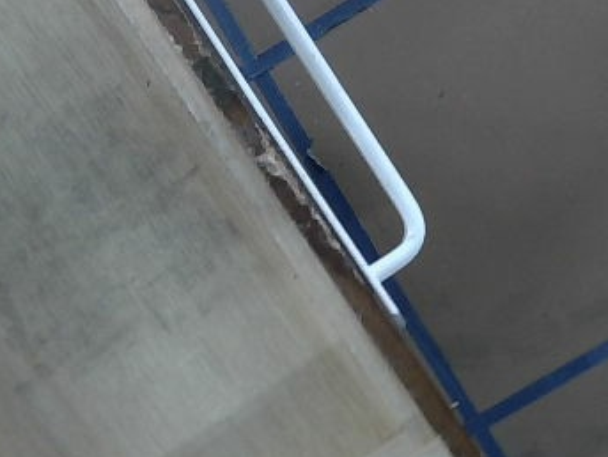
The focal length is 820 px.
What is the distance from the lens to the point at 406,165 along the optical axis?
466mm

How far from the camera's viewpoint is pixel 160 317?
1.193 feet

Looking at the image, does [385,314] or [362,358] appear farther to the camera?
[362,358]

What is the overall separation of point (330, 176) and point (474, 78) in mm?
97

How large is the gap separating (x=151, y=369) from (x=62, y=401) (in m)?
0.04

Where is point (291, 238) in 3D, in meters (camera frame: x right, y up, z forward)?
(-0.005, -0.004, 0.314)

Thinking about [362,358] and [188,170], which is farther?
[188,170]

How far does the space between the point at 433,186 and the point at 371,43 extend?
0.286ft

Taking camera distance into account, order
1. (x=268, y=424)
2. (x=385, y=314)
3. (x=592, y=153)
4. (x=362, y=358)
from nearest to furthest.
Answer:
1. (x=385, y=314)
2. (x=362, y=358)
3. (x=268, y=424)
4. (x=592, y=153)

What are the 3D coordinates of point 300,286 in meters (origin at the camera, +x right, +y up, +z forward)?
(-0.001, -0.025, 0.361)

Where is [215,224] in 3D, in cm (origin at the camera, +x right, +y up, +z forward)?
(-3.8, 0.2, 36.3)

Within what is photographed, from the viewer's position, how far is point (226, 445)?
363 millimetres

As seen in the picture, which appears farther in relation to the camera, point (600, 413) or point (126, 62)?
point (600, 413)

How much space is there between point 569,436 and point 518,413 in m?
0.03

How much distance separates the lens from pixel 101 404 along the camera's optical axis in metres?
0.36

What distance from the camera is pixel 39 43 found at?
36.4 cm

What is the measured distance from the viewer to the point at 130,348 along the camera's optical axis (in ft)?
1.20

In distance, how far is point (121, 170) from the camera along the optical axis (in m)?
0.36

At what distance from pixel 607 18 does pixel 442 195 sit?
13.1 centimetres

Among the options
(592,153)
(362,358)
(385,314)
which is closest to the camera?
(385,314)

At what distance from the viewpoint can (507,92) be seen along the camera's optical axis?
457 millimetres

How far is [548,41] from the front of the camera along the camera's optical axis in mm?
453

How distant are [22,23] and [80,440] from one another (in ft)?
0.60
